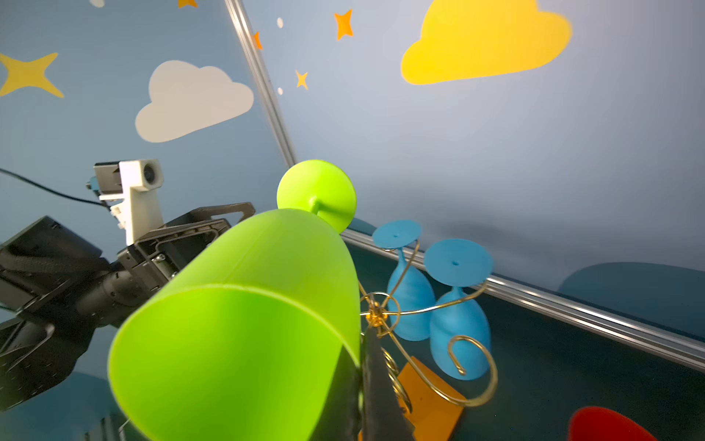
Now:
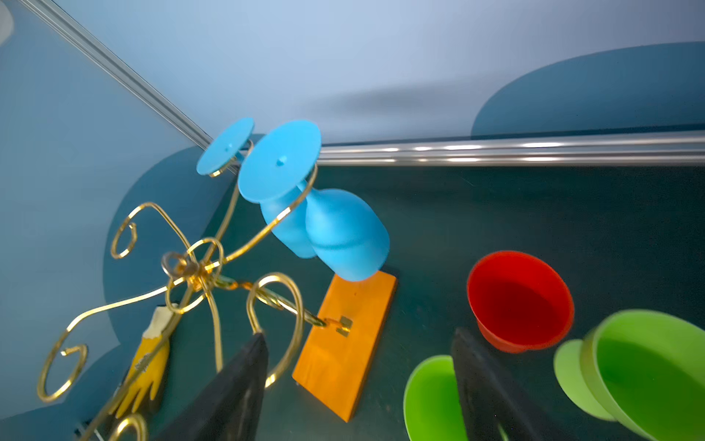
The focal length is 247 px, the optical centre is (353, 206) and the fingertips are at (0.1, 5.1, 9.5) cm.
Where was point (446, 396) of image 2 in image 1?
out of view
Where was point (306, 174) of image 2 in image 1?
[481, 280]
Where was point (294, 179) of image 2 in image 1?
[468, 281]
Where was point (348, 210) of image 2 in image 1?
[475, 317]
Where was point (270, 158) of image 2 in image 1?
[446, 258]
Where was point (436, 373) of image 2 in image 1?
out of view
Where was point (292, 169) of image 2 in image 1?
[466, 274]
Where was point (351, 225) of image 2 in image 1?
[475, 329]
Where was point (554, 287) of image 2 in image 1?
out of view
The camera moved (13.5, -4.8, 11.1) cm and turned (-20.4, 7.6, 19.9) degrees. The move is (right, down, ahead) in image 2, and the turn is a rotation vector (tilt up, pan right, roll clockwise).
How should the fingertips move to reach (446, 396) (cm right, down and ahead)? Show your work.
In image 1: out of view, so can't triangulate
Estimated depth: about 28.0 cm
Right of the camera: about 10.6 cm
Down from the camera: about 20.1 cm
Offset = (right, down, depth) - fingertips = (10.6, 20.1, 28.0) - (0.1, 5.1, 9.5) = (10.5, 15.0, 18.5) cm
Between the fingers? no
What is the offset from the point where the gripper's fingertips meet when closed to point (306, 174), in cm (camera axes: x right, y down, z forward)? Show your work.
In image 1: (481, 280)
Lens distortion: small
With the camera's turn undone = (481, 280) rotated by (20.4, -7.6, -19.9) degrees = (442, 151)
Shift in x = 442 - 306 = 136 px
Pixels from centre = 442 - 353 = 89 px
Depth = (focal length * move right - pixels from centre * move ahead) / shift = (247 * 13.5 - 89 * 11.1) / 136 = (3334.5 - 987.9) / 136 = 2346.6 / 136 = 17.3 cm
Right of the camera = (x - centre x) * depth / focal length = (306 - 353) * 17.3 / 247 = -3.3 cm
Down from the camera = (y - centre y) * depth / focal length = (174 - 206) * 17.3 / 247 = -2.2 cm
Offset = (right, down, depth) - fingertips = (-3.3, -2.2, 17.3) - (0.1, 5.1, 9.5) = (-3.4, -7.3, 7.8) cm
Between the fingers? no
